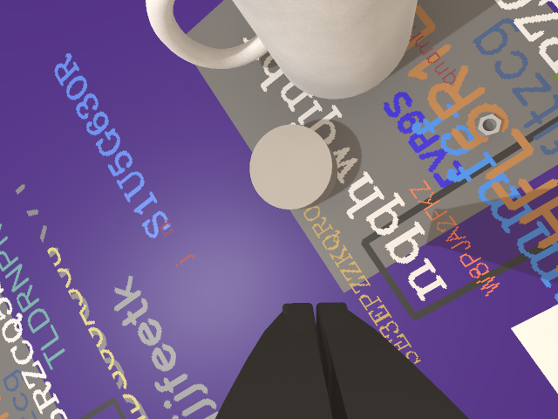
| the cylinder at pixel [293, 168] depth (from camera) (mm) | 186 |
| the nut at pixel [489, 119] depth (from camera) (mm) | 181 |
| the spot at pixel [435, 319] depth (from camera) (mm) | 192 |
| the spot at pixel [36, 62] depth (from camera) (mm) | 264 |
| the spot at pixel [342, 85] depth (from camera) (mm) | 184 |
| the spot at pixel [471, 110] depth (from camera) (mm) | 187 |
